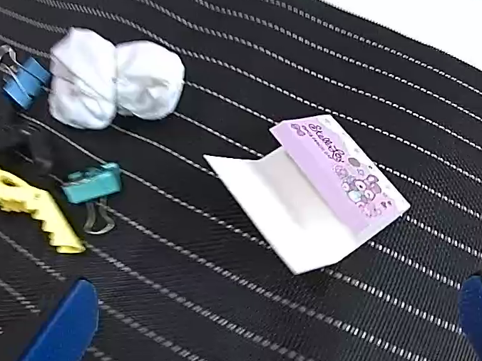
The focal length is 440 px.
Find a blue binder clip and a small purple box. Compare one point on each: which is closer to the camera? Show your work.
Blue binder clip: at (27, 81), depth ≈ 21.8 cm
Small purple box: at (348, 181), depth ≈ 19.8 cm
Depths: 19.8 < 21.8
Closer: small purple box
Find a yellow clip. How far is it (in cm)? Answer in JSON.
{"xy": [3, 187], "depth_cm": 18.0}
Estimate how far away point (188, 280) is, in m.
0.185
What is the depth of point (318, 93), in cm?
23.7
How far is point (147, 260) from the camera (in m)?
0.188
